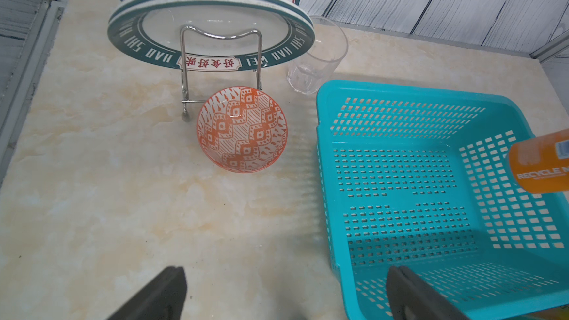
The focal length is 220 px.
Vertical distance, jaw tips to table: 20.8 cm
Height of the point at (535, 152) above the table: 14.6 cm
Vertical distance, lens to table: 31.3 cm
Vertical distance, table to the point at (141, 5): 18.8 cm
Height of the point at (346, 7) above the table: 1.7 cm
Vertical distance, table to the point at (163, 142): 0.0 cm
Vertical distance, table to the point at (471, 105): 9.2 cm
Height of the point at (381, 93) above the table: 9.9 cm
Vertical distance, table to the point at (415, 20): 1.9 cm
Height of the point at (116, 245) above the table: 0.0 cm
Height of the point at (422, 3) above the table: 5.6 cm
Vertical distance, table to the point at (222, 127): 1.6 cm
